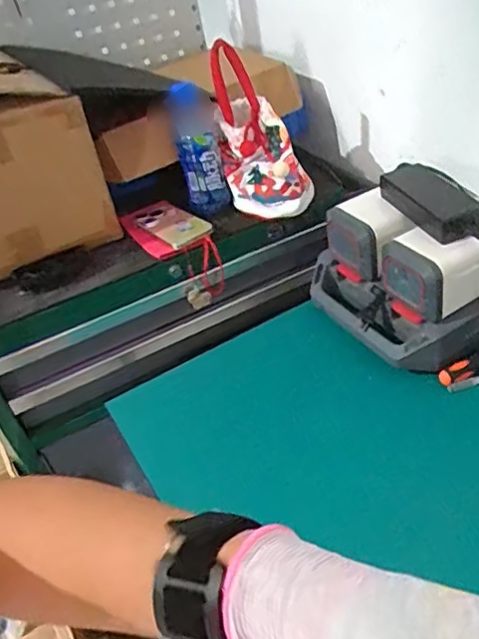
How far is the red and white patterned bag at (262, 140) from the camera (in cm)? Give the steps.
Endpoints: (215, 40), (299, 215)
Real span ≈ 31.3 cm
Span in the image = √((299 - 215)² + (215 - 40)²) = 194 px
Focal length ≈ 590 px
Depth = focal length · real span / span in the image = 590 · 31.3 / 194 = 95.2 cm
